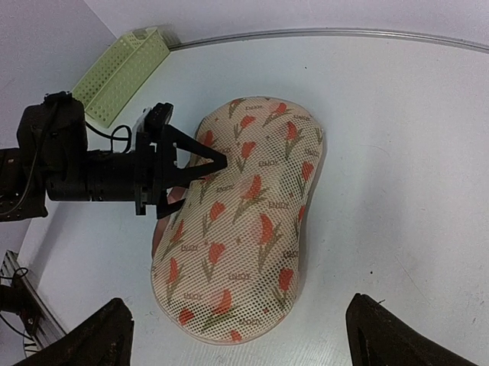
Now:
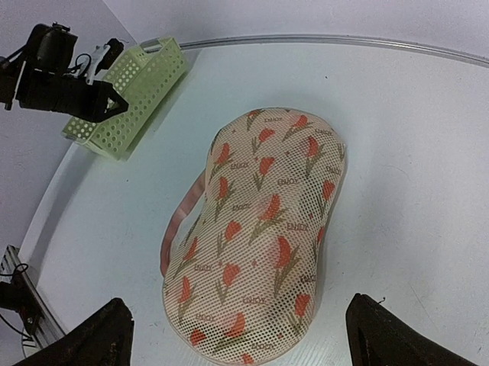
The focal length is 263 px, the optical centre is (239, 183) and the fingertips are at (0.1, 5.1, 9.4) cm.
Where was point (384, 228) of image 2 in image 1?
[368, 205]
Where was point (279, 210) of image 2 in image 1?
[260, 189]
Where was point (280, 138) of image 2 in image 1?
[261, 124]
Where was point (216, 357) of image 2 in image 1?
[205, 335]
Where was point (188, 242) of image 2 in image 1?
[175, 225]
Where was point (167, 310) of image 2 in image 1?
[156, 292]
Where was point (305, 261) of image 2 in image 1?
[287, 237]
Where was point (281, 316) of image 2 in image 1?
[266, 291]
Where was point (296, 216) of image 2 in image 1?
[277, 195]
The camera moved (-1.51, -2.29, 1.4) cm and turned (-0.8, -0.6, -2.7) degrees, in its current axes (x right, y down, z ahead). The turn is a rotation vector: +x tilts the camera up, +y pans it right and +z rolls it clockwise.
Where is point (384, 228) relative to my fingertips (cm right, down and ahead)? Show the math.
Match in image 1: (368, 205)
Lens distortion: too large to triangulate
Depth by eye ≈ 26.6 cm
Right of the camera ≈ 16.6 cm
Down from the camera ≈ 5.1 cm
From the fingertips = (right, down, depth) - fingertips = (16.6, 5.1, 26.6) - (0.1, 5.1, 9.4) = (16.5, 0.0, 17.2) cm
Would the fingertips close on that exact spot? no
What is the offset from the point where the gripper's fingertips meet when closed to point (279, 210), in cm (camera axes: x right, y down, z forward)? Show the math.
Match in image 1: (260, 189)
Lens distortion: small
With the camera's turn undone = (260, 189) rotated by (0.8, 0.6, 2.7) degrees = (263, 186)
Shift in y = 186 - 210 = -24 px
Pixels from centre = 186 - 183 = 3 px
Depth = (focal length · move down - pixels from centre · move ahead) / shift = (263 · (-2.29) - 3 · 1.4) / (-24) = (-602.27 - 4.2) / (-24) = -606.47 / (-24) = 25.3 cm
Right of the camera = (x - centre x) · depth / focal length = (279 - 239) · 25.3 / 263 = 3.8 cm
Down from the camera = (y - centre y) · depth / focal length = (210 - 183) · 25.3 / 263 = 2.6 cm
From the fingertips = (right, down, depth) - fingertips = (3.8, 2.6, 25.3) - (0.1, 5.1, 9.4) = (3.7, -2.5, 15.9) cm
Would the fingertips close on that exact spot? no
